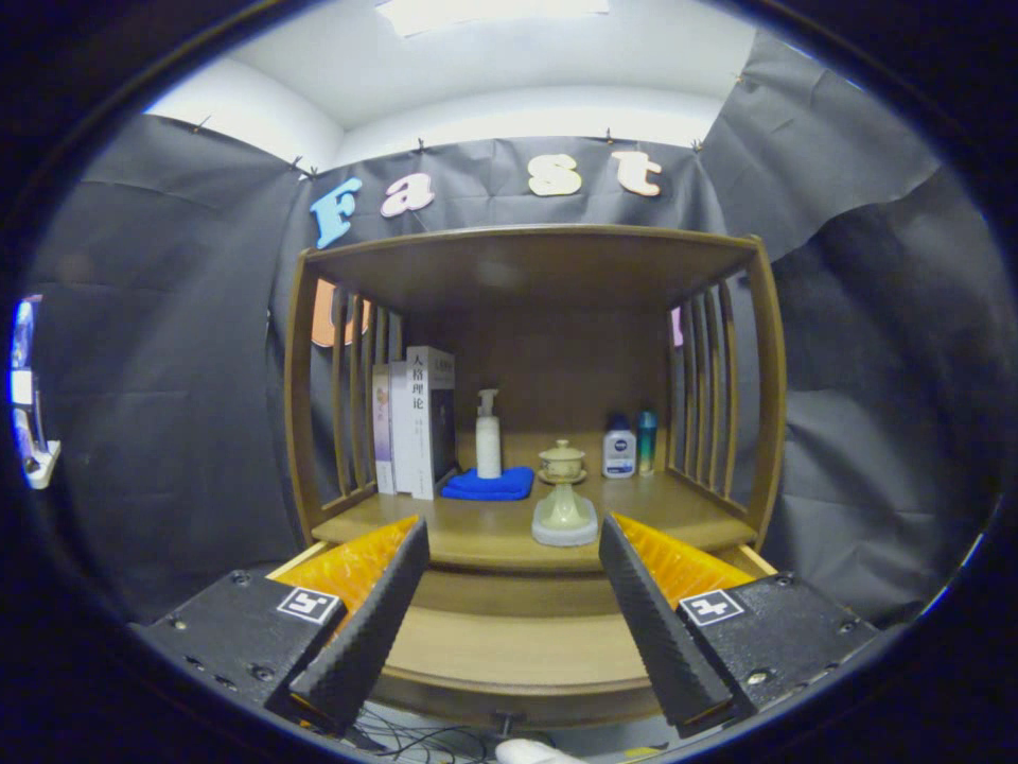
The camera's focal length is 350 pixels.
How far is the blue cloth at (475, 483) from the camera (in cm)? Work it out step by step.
True size ≈ 14.2 cm
Edges: (445, 483), (531, 483)
Size in pixels = 531 − 445 = 86 px
Depth = focal length × true size ÷ size in pixels = 350 × 14.2 ÷ 86 = 57.8 cm
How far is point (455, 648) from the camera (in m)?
0.275
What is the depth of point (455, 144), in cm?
107.1
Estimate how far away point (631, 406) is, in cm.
66.6
